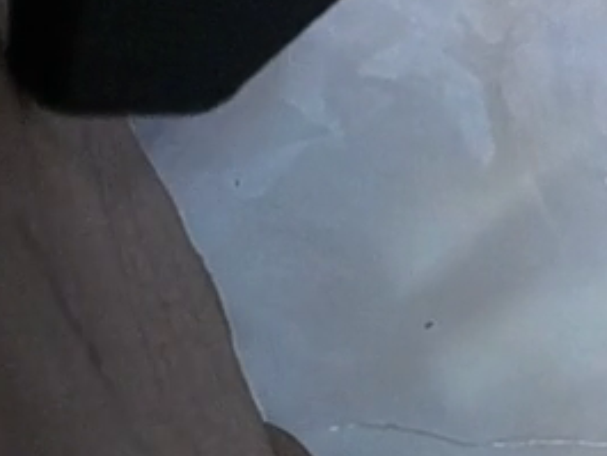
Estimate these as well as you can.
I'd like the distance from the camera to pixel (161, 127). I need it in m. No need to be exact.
0.13 metres

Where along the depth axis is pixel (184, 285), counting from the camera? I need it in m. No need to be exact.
0.12 metres

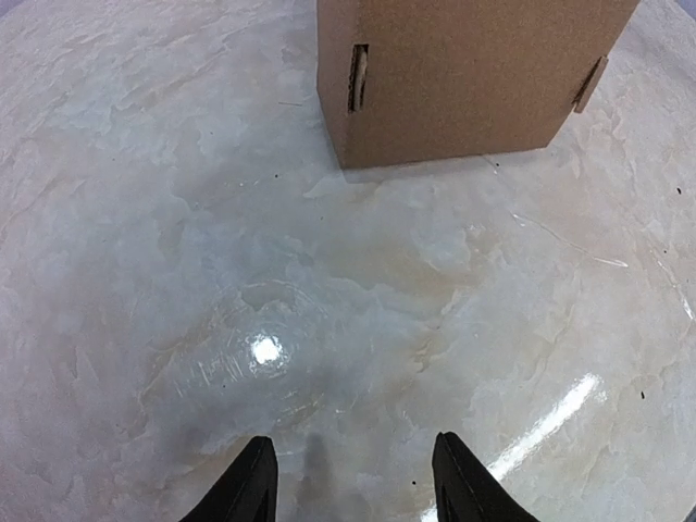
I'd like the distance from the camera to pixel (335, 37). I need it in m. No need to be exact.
0.13 metres

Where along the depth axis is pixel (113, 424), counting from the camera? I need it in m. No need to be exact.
0.14 metres

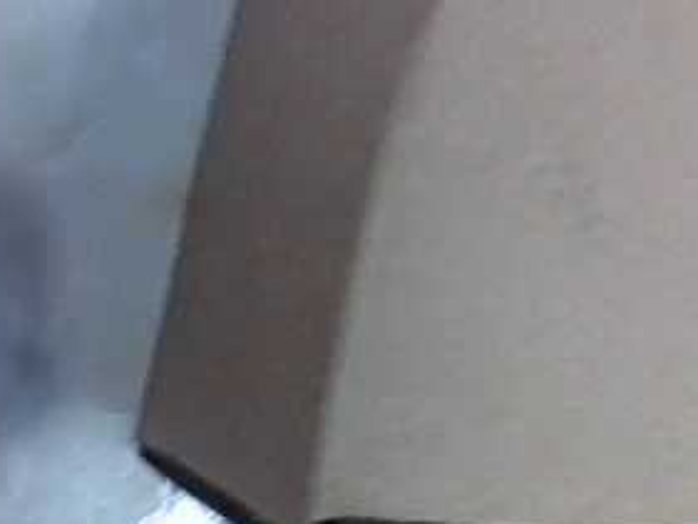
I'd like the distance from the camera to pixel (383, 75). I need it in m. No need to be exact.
0.11 metres

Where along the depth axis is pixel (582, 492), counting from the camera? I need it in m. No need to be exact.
0.12 metres

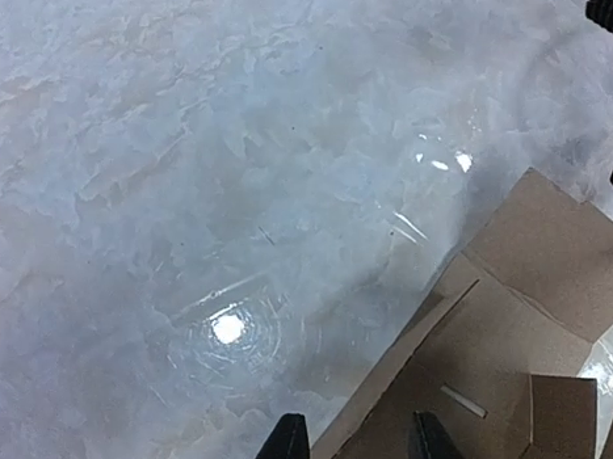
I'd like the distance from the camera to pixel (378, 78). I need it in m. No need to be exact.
0.28 metres

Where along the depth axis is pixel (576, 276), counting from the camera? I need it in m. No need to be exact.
0.22 metres

